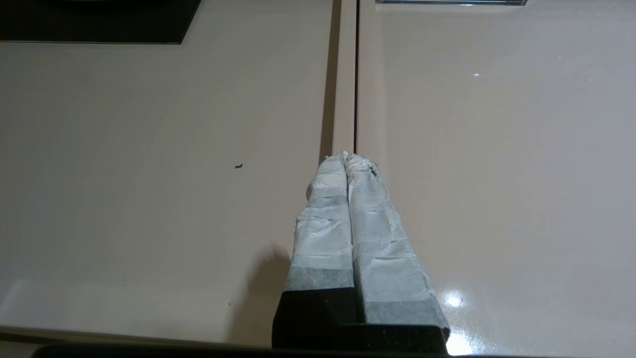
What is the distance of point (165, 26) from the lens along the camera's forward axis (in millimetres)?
324

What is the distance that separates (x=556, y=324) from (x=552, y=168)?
0.361ft

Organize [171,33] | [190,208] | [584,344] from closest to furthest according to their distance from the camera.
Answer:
[584,344]
[190,208]
[171,33]

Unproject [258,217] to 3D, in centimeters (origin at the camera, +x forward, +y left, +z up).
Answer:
(23.3, 4.3, -2.7)

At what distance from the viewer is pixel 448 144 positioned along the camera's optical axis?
24.6cm

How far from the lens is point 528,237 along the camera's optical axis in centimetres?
21.1

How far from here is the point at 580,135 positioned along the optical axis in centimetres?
24.3

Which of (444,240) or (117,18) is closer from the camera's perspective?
(444,240)

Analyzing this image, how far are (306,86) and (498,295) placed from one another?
21.5 centimetres

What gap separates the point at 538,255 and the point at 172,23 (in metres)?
0.379

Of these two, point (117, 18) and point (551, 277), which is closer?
point (551, 277)

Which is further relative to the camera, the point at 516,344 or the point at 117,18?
the point at 117,18

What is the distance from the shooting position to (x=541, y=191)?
0.225 meters

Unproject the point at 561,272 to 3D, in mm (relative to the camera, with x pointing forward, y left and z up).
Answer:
(199, -153, -58)

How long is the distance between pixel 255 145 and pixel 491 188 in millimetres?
182

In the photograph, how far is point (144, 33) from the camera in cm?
32.2

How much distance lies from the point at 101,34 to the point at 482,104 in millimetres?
372

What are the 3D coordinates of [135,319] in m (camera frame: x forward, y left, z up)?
(0.201, 0.115, -0.088)

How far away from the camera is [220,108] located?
28.3cm

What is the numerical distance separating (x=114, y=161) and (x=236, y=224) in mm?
125

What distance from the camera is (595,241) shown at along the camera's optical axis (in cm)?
20.7

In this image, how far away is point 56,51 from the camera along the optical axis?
32.6cm

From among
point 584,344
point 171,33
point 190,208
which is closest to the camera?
point 584,344
